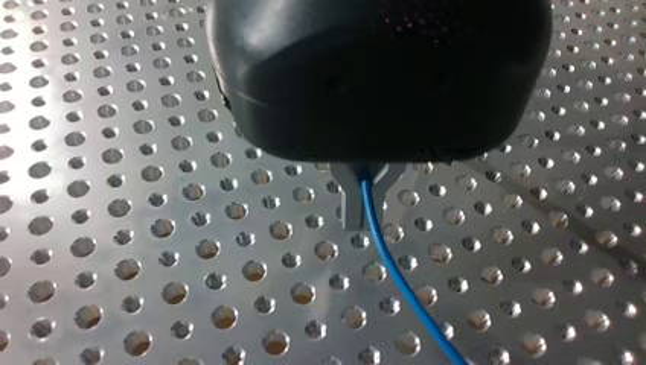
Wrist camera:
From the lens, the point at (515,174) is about 21 centimeters away.
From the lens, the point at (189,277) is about 17 centimeters away.
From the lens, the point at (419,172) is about 21 centimeters away.
